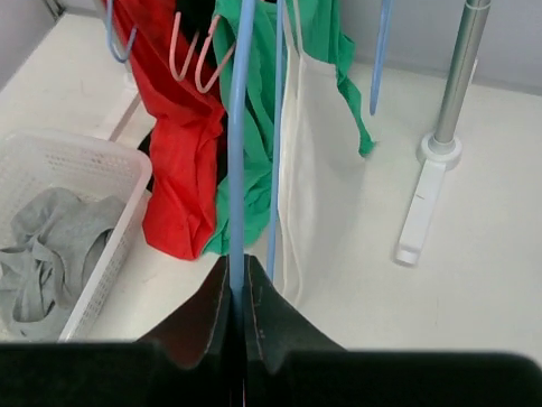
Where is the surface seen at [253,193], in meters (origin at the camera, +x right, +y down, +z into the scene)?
(-0.024, -0.014, 0.596)

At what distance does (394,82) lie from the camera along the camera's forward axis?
29.16 inches

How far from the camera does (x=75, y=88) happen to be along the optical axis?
81.9 centimetres

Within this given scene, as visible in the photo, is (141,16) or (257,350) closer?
(257,350)

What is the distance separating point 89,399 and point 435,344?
0.57 m

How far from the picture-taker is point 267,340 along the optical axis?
78 millimetres

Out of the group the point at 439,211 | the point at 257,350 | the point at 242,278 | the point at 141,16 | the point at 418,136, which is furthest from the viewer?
the point at 418,136

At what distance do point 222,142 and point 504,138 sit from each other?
0.41m

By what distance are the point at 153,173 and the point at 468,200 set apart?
1.483 feet

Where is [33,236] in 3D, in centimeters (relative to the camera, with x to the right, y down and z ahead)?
(-35.5, 4.8, 62.5)

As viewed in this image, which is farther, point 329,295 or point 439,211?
point 439,211

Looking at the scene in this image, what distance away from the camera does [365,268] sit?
588mm

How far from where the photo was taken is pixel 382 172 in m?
0.66

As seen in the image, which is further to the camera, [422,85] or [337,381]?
[422,85]

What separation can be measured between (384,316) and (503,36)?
45.2cm

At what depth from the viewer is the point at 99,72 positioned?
0.83 metres

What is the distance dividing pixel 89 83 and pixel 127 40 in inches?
16.13

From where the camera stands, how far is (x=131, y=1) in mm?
411

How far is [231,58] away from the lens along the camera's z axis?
1.375ft

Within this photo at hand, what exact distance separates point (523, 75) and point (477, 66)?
67mm

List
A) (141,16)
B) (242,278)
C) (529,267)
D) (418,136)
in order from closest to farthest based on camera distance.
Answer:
(242,278) < (141,16) < (529,267) < (418,136)

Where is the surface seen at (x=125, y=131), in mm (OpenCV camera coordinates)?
(-253, -125, 746)

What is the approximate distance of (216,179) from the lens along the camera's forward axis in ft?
1.99
